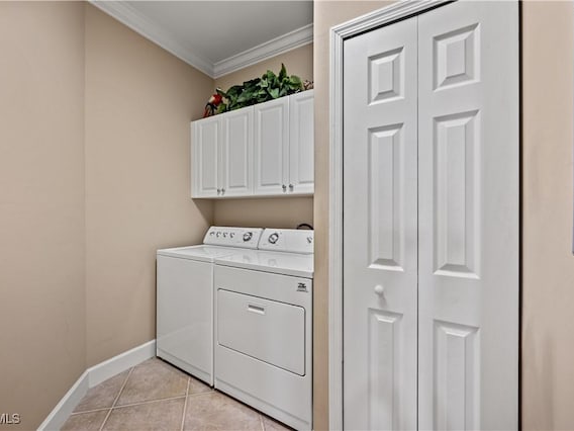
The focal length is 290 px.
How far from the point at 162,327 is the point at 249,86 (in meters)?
2.13

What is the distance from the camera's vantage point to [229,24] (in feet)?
7.85

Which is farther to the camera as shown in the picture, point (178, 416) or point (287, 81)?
point (287, 81)

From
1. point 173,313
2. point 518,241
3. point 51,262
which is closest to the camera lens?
point 518,241

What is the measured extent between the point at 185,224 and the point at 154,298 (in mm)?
714

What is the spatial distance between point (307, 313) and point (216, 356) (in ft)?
2.73

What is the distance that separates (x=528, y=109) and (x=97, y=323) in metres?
2.61

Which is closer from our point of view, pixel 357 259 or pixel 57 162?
pixel 357 259

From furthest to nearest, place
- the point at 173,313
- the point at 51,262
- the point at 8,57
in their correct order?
the point at 173,313
the point at 51,262
the point at 8,57

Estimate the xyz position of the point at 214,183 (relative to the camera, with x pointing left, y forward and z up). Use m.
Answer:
(0.67, 2.65, 0.29)

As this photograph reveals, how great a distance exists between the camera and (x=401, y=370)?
48.8 inches

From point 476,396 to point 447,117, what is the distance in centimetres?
105

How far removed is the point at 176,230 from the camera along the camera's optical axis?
8.60 ft

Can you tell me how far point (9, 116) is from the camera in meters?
1.28

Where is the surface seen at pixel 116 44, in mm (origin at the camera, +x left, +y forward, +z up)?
(1285, 2133, 1288)

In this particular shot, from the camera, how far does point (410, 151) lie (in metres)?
1.22

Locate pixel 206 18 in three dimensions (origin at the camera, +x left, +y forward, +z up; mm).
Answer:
(646, 2294, 1566)

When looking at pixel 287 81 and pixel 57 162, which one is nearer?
pixel 57 162

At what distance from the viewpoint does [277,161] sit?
2303 millimetres

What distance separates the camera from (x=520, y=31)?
41.3 inches

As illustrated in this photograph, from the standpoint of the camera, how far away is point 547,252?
1.00 m

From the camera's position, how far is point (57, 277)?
5.28 ft

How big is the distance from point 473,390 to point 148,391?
1.92 meters
